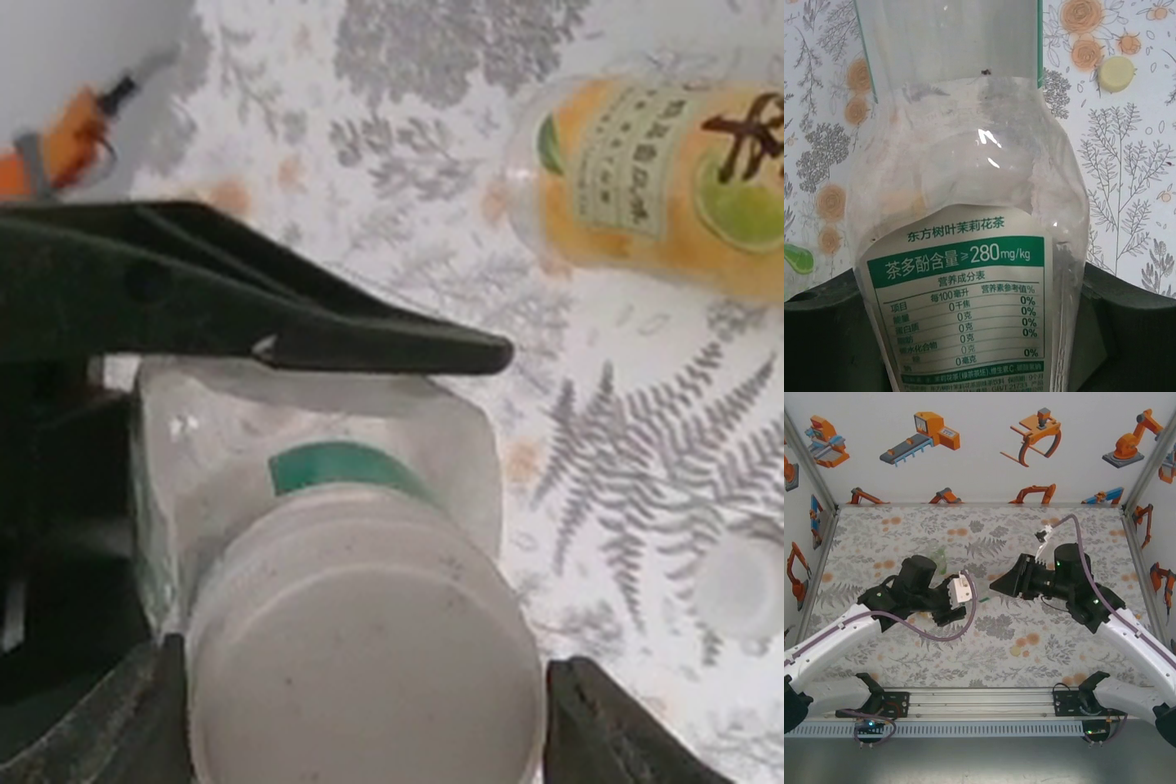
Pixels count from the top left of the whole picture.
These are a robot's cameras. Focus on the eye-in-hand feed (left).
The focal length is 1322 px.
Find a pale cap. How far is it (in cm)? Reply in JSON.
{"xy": [749, 584], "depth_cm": 41.8}
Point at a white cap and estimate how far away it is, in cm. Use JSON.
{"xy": [353, 662], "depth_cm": 13.5}
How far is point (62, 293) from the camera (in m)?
0.207
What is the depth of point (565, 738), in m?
0.121
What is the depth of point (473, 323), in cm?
52.4
